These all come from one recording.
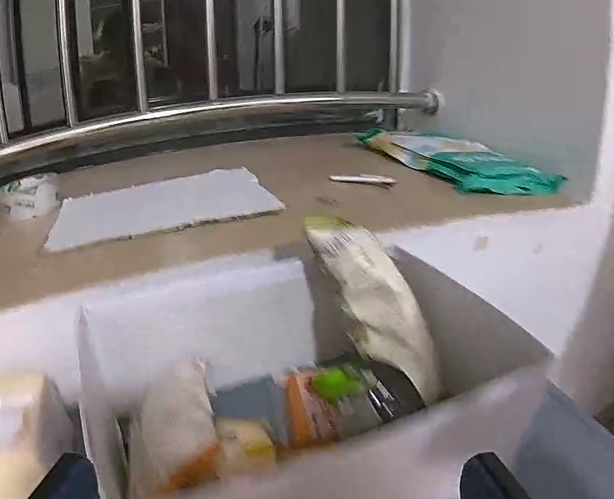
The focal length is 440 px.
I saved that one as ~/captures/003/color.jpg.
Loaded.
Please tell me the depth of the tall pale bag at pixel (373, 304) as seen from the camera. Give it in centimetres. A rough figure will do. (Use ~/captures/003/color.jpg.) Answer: 34 centimetres
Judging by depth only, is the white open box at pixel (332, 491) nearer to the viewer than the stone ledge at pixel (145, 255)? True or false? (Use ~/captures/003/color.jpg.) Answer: True
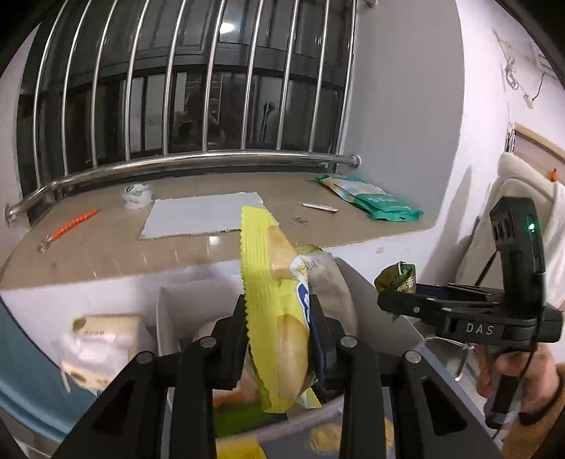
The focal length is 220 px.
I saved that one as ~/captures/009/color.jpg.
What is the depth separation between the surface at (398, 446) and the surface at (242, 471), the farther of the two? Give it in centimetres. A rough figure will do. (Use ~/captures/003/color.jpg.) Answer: 7 centimetres
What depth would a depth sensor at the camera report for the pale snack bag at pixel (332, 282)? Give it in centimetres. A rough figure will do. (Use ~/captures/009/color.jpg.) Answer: 29 centimetres
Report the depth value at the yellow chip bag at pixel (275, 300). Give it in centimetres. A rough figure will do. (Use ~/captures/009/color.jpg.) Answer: 9 centimetres
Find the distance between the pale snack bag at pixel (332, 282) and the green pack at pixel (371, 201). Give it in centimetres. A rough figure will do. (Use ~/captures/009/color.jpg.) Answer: 36 centimetres
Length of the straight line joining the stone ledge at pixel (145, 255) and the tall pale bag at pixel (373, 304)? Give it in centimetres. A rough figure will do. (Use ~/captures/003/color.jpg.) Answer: 21 centimetres
